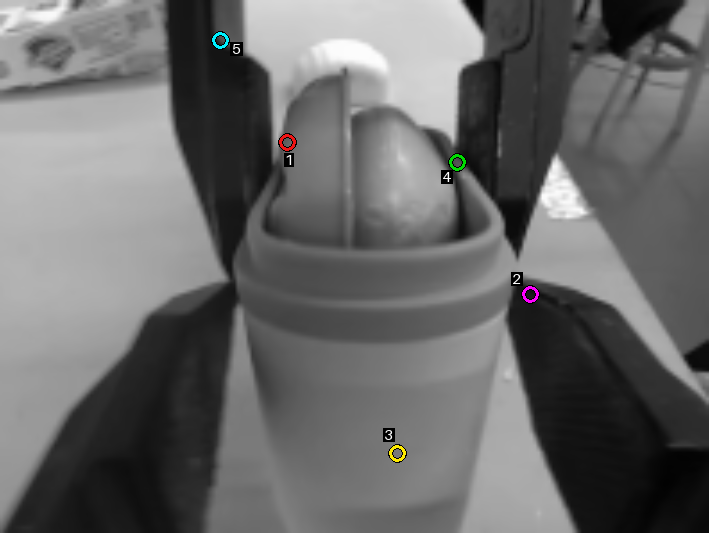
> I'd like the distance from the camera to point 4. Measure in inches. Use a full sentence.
From where the picture was taken, point 4 is about 3.5 inches away.
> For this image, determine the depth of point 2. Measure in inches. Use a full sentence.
The range from the camera to point 2 is 3.5 inches.
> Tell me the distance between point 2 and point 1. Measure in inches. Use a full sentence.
A string stretched from point 2 to point 1 would measure 1.9 inches.
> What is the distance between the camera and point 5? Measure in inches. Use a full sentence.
Looking through the camera, point 5 is about 3.3 inches away.
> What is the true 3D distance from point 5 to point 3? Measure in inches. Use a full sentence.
Measured in 3D, the distance from point 5 to point 3 is 2.9 inches.
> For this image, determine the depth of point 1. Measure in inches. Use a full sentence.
The estimated depth of point 1 from the camera is 3.2 inches.
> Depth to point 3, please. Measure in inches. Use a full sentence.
The scene depth at point 3 is 3.1 inches.
